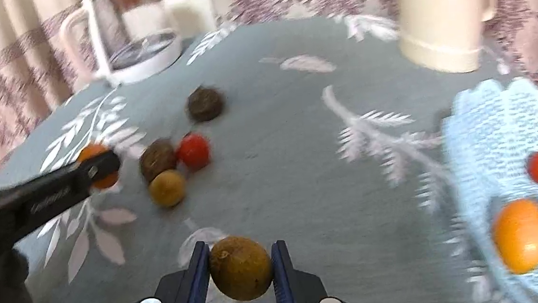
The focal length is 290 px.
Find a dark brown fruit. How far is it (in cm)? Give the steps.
Position in the image: (204, 102)
Opposite edges: (187, 101), (223, 107)
Apparent size = sqrt((223 - 187)^2 + (107 - 101)^2) = 36 px
Actual size ≈ 3.9 cm
Distance from the camera = focal length * actual size / apparent size = 290 * 3.9 / 36 = 31.4 cm
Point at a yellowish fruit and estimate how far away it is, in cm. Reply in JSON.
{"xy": [238, 264], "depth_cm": 10.8}
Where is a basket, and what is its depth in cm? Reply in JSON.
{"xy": [485, 141], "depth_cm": 16.3}
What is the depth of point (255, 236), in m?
0.190
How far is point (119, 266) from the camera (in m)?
0.196
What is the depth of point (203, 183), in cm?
24.0
